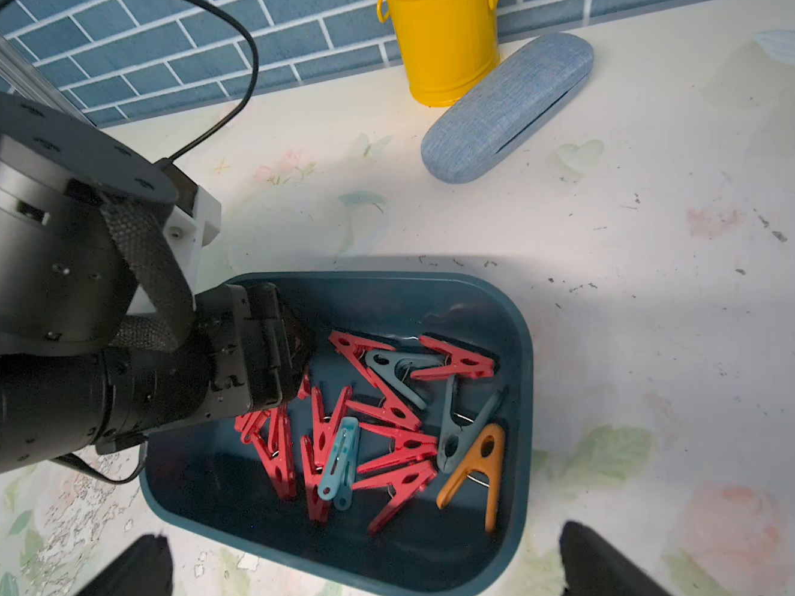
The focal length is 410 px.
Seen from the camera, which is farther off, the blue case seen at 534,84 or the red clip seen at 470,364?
the blue case

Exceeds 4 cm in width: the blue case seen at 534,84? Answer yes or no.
yes

